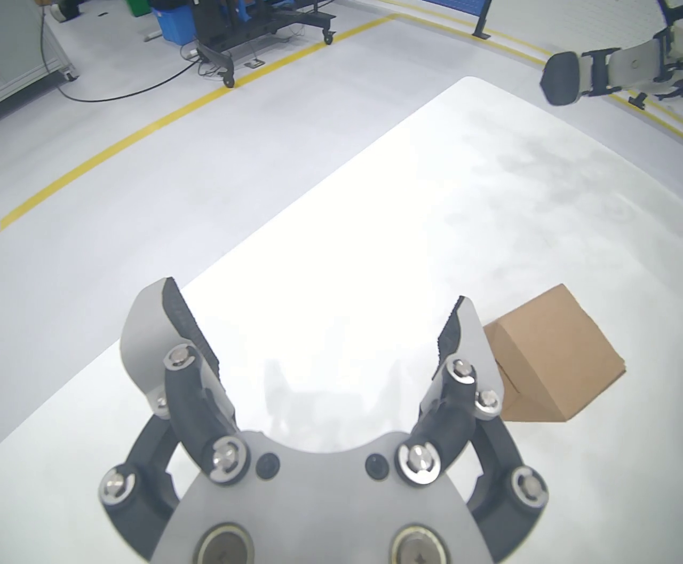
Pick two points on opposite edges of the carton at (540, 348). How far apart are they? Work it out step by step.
Real span ≈ 8.2 cm
Edge pixels: (517, 307), (576, 413)
Apparent span = sqrt((576 - 517)^2 + (413 - 307)^2) = 121 px
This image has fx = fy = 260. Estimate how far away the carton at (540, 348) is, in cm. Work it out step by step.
Distance = focal length * real span / apparent span = 260 * 8.2 / 121 = 17.6 cm
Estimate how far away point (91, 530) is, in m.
0.169
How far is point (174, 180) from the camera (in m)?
1.234
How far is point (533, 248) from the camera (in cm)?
32.6
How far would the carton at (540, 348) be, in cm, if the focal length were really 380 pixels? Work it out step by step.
Distance = focal length * real span / apparent span = 380 * 8.2 / 121 = 25.8 cm
